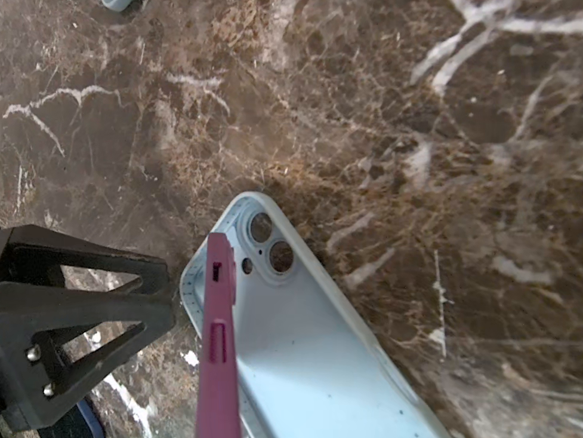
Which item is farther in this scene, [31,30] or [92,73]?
[31,30]

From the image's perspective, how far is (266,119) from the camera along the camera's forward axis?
0.650ft

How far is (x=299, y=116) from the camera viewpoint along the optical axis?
188mm

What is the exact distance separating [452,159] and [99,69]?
0.822 ft

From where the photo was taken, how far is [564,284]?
13.5cm

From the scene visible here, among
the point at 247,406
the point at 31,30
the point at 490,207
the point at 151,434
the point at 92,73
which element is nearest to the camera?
the point at 490,207

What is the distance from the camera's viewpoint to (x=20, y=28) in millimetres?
368

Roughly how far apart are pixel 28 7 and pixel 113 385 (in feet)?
1.128

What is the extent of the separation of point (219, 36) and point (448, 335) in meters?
0.173

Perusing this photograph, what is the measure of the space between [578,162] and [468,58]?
47 millimetres

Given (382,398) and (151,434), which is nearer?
(382,398)

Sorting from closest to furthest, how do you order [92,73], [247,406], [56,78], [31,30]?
[247,406] → [92,73] → [56,78] → [31,30]

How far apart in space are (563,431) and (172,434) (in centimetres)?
18.2

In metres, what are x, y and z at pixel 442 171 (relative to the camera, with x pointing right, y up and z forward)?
(0.051, 0.015, 0.155)

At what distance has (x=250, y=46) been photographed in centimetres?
20.6

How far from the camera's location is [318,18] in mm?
187

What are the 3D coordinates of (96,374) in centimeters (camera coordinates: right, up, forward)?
(-9.1, -6.8, 16.9)

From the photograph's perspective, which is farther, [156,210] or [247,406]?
[156,210]

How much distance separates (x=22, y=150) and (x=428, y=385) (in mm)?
388

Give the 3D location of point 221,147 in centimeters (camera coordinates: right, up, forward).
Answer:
(-3.9, 3.5, 21.3)

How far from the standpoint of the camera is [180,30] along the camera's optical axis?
236 millimetres

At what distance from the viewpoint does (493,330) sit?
143 mm

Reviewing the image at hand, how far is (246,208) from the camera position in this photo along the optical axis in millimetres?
200
